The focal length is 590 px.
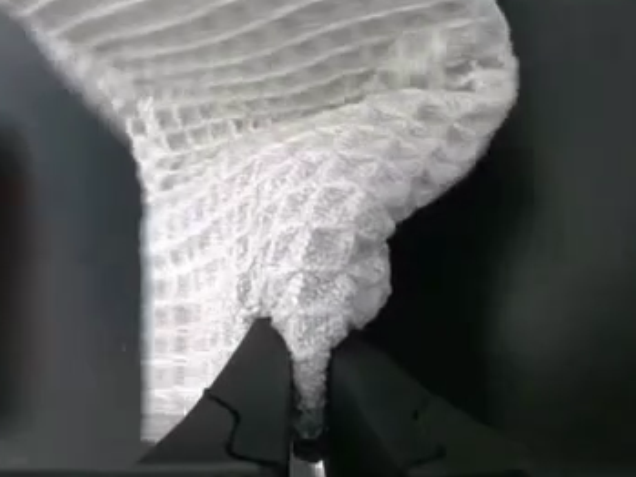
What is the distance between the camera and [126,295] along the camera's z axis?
0.685ft

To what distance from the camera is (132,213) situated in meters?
0.215

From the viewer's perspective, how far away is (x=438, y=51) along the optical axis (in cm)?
14.9

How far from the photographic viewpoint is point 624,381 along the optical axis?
0.495ft

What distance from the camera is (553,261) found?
0.530 ft

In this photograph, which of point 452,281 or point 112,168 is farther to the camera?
point 112,168

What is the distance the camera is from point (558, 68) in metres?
0.170

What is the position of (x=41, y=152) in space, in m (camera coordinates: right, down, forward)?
(-0.118, -0.037, 0.239)

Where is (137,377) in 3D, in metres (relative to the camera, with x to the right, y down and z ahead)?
(-0.064, 0.049, 0.201)

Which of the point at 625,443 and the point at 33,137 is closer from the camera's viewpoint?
the point at 625,443

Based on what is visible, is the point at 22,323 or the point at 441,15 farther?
the point at 22,323

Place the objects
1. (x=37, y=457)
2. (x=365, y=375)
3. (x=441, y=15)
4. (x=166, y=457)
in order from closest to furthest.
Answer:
1. (x=166, y=457)
2. (x=365, y=375)
3. (x=441, y=15)
4. (x=37, y=457)

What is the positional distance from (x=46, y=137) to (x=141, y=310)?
0.093 meters

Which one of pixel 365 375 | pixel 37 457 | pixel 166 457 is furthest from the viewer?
pixel 37 457

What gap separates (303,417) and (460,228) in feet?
0.308

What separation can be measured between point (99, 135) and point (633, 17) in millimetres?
182

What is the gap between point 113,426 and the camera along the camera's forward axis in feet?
0.659

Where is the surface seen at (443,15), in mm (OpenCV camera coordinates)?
(29, -54, 147)

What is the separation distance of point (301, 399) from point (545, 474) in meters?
0.058

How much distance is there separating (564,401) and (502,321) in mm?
24

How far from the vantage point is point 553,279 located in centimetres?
16.1

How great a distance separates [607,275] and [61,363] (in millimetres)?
184

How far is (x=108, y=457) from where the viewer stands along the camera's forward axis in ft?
0.653
